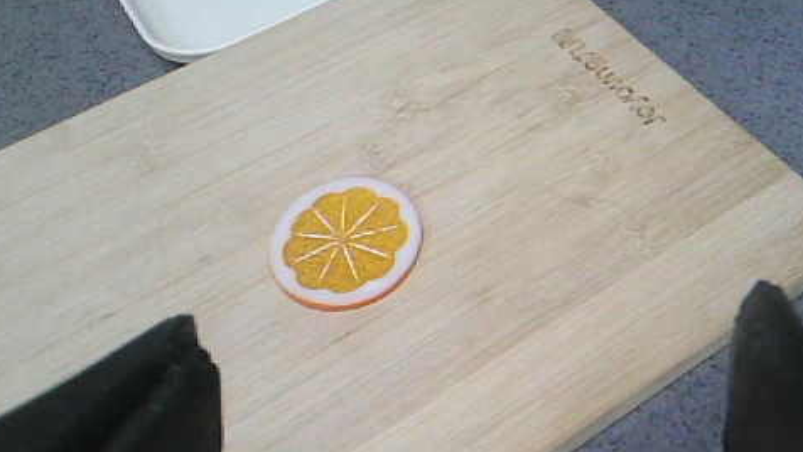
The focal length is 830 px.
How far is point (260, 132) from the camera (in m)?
0.348
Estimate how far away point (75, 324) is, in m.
0.297
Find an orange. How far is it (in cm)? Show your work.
Pixel: (346, 242)
Opposite edges: (272, 243), (420, 243)
Size in pixels = 420 − 272 = 148 px
True size ≈ 5.5 cm
Depth = focal length × true size / size in pixels = 830 × 5.5 / 148 = 30.8 cm
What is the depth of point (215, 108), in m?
0.358
